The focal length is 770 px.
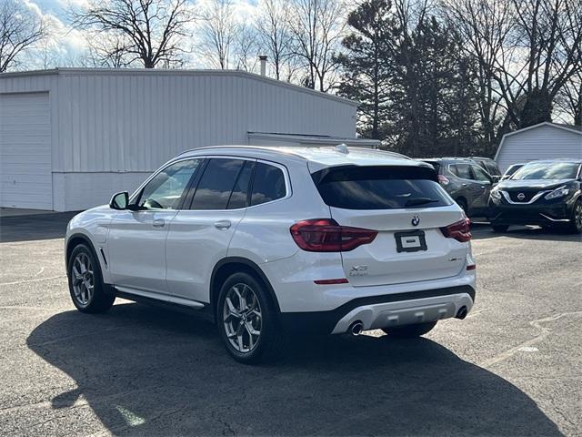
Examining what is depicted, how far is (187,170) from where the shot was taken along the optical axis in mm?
7324

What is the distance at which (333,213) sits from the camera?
579cm

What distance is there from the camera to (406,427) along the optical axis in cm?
484

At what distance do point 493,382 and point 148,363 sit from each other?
2736 millimetres

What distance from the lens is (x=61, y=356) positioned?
21.6 feet

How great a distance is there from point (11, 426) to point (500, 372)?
3617 millimetres

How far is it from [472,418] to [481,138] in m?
46.8

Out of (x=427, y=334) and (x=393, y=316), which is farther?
(x=427, y=334)

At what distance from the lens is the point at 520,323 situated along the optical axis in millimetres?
7879

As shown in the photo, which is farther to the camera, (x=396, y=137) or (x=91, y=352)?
(x=396, y=137)

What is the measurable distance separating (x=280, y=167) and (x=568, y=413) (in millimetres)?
2858

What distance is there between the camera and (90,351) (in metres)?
6.73

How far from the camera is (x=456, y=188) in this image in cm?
1959

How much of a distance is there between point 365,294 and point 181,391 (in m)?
1.51

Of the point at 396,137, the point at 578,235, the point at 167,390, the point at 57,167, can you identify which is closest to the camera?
the point at 167,390

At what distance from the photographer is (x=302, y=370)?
6.09 meters

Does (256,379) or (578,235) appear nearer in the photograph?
(256,379)

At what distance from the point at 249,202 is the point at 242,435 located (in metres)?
2.25

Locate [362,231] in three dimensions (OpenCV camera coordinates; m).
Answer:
(0.53, 0.10, 5.78)

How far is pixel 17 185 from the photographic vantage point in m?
24.7

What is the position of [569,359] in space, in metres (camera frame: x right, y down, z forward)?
(2.34, 1.18, 6.50)

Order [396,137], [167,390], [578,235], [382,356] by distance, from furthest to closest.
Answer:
1. [396,137]
2. [578,235]
3. [382,356]
4. [167,390]

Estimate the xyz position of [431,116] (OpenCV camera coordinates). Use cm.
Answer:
(891, -649, 4903)
